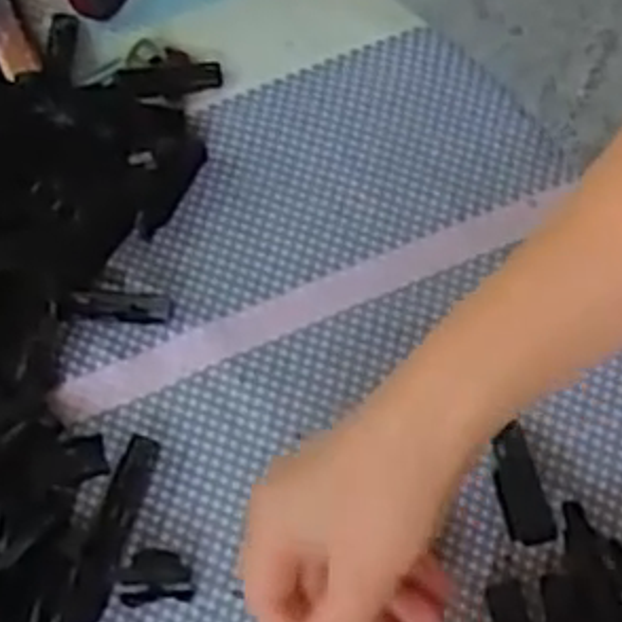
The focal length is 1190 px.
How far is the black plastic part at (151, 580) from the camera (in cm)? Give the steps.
Opposite edges: (115, 585), (196, 584)
Actual span ≈ 3.1 cm
Span in pixels = √((196 - 115)² + (585 - 584)²) = 81 px
Distance = focal length · actual span / span in pixels = 1190 · 3.1 / 81 = 45.5 cm
